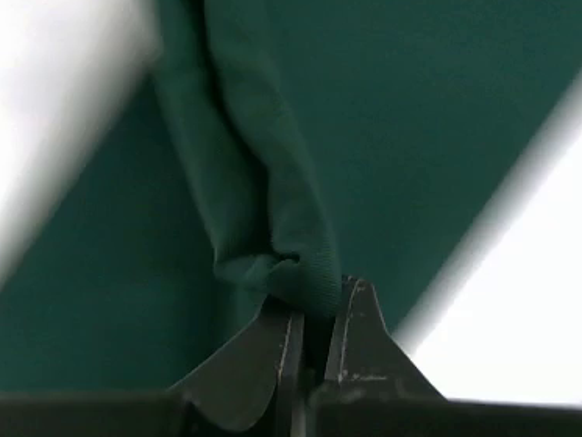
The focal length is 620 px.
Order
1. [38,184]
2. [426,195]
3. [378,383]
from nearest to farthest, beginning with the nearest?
[378,383] → [38,184] → [426,195]

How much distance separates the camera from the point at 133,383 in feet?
0.879

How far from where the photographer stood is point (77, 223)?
24.9 cm

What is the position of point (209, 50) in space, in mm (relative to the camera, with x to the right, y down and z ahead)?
(-29, -60, 224)

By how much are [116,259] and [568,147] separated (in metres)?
0.275

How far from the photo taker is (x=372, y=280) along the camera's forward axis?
0.317 metres

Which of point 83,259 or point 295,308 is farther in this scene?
point 83,259

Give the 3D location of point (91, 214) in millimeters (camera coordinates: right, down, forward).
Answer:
(-78, -2, 250)

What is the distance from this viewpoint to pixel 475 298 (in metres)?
0.371

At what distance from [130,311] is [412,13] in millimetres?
181

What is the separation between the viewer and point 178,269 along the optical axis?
26.2 centimetres

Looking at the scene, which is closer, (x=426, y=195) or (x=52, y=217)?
(x=52, y=217)

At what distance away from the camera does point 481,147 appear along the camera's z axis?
1.068 feet

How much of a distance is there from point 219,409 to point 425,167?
0.834 feet

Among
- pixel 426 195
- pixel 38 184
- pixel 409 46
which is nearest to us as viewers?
pixel 38 184

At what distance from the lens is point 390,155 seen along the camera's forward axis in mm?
296

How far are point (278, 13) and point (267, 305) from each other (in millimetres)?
162

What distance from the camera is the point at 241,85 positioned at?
0.211 meters

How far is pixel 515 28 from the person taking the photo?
311 millimetres

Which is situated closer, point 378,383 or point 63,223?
point 378,383

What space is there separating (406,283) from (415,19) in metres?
0.138

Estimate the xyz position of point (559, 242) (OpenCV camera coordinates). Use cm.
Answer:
(17.9, 1.6, 39.4)

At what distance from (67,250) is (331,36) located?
140 millimetres
